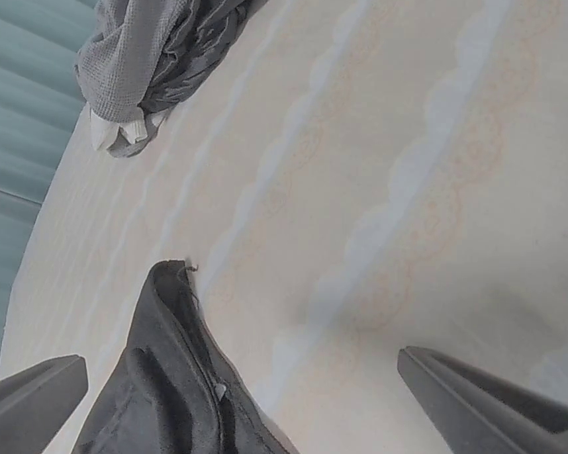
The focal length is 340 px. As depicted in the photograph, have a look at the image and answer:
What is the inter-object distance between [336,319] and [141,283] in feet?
0.603

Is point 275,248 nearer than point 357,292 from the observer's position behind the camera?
No

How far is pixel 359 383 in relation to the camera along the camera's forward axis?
113 millimetres

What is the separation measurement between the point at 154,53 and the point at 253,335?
10.01 inches

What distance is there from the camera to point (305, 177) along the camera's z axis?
6.31 inches

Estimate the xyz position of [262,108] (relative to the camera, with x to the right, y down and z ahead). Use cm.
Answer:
(-1.2, -7.2, 20.1)

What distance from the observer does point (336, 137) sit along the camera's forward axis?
0.499ft

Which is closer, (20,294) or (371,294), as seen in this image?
(371,294)

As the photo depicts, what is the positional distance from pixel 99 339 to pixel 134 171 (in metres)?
0.179

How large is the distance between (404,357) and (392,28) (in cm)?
13.7

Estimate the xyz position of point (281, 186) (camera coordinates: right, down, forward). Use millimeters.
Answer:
(-1, -20, 171)

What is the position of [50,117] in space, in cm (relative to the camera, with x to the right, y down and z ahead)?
(-107.6, -49.4, 131.1)

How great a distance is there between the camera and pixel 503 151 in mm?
98

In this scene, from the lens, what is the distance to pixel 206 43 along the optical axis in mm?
266

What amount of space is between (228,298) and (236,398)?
0.050m

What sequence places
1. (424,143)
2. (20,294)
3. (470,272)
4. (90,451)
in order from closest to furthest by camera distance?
(470,272), (424,143), (90,451), (20,294)

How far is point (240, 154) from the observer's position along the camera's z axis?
204 mm

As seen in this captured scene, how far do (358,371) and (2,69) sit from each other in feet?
5.661

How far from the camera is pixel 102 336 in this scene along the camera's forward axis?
28.7 centimetres

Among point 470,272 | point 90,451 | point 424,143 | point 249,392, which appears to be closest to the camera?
point 470,272

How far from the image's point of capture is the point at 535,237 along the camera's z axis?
0.284 ft

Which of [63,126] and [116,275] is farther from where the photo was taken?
[63,126]

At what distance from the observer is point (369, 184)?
0.438 ft
